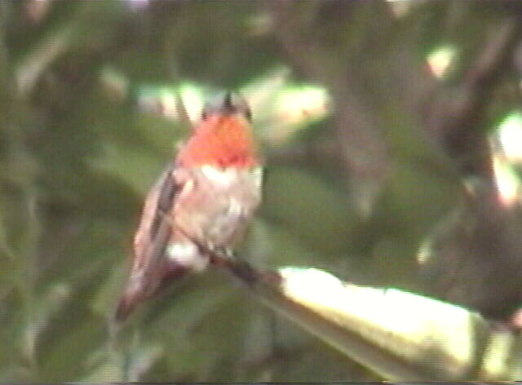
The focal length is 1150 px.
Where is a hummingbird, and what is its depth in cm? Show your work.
Pixel: (196, 203)
Opposite edges: (118, 320), (249, 107)
Span in pixels = sqrt((249 - 118)^2 + (320 - 107)^2) = 250 px
Actual span ≈ 7.5 cm
Distance from the camera = focal length * actual span / span in pixels = 1150 * 7.5 / 250 = 34.5 cm
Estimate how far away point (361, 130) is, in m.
0.35
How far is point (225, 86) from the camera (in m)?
0.35
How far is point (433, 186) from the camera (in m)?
0.35
